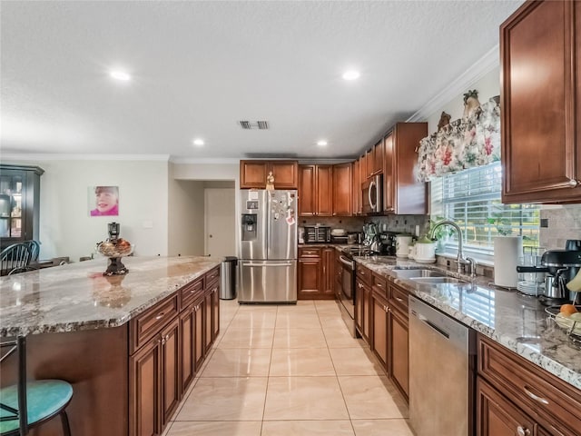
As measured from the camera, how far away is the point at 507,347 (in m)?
0.96

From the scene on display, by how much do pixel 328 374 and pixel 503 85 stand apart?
2.31m

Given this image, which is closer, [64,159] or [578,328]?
[578,328]

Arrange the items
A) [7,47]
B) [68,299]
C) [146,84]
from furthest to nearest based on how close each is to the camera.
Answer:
1. [146,84]
2. [7,47]
3. [68,299]

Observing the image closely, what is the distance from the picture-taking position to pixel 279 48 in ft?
5.92

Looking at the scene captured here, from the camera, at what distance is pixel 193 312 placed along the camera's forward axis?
2182 mm

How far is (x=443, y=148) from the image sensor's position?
2.27m

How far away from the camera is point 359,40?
1714 millimetres

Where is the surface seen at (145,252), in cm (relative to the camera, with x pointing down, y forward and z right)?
(58, 482, -248)

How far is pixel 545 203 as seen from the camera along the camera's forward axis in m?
1.31

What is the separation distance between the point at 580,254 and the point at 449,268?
1.19 metres

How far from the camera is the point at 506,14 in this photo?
1.50 m

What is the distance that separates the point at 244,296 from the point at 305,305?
95 cm

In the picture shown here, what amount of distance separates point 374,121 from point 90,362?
3157 mm

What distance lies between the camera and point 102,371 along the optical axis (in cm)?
124

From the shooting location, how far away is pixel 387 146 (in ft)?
10.1

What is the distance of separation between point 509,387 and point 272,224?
3.54 m

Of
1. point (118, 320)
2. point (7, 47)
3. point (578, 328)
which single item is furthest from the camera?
point (7, 47)

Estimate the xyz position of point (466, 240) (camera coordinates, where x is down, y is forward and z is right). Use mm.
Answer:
(192, 2424, 1514)

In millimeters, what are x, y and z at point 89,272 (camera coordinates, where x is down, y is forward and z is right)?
(412, 2146, -1534)

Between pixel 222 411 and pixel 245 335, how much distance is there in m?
1.27

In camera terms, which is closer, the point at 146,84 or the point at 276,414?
the point at 276,414

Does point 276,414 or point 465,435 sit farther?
point 276,414
